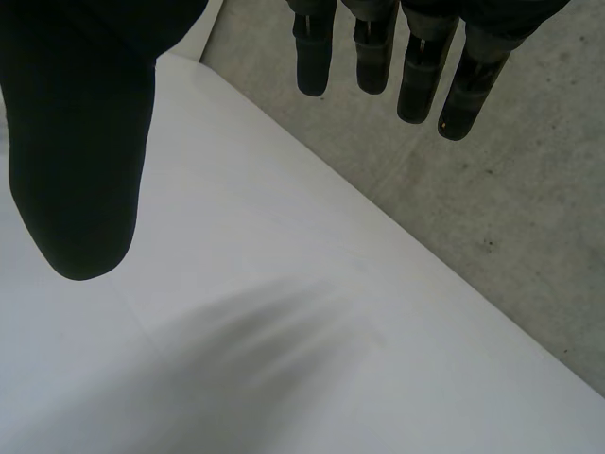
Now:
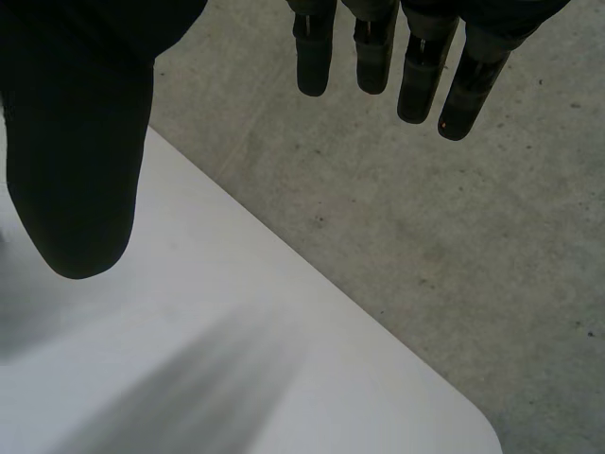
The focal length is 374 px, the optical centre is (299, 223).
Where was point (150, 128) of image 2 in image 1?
[307, 148]
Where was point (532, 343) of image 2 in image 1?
out of view
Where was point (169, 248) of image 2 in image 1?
[357, 270]
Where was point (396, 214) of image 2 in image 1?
[589, 240]
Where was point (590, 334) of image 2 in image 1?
out of view
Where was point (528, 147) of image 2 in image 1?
out of view
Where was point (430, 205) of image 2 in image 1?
out of view
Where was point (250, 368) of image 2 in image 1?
[460, 404]
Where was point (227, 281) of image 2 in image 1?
[413, 307]
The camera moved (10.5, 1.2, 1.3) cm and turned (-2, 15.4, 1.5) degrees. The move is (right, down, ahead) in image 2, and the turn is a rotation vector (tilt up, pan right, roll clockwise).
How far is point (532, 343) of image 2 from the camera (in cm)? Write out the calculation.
Match in image 1: out of view, so can't triangulate
Estimated depth ≈ 58.4 cm
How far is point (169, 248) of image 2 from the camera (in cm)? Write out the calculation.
Match in image 1: (357, 270)
Lens distortion: small
Corrected for the turn = (357, 270) rotated by (2, -15.4, -1.5) degrees = (257, 256)
Disparity in x = 257 - 169 = 88 px
Pixels from centre = 257 - 299 = -42 px
Depth = (focal length · move right - pixels from centre · move ahead) / disparity = (374 · 10.5 - (-42) · 1.3) / 88 = (3927 - (-54.6)) / 88 = 3981.6 / 88 = 45.2 cm
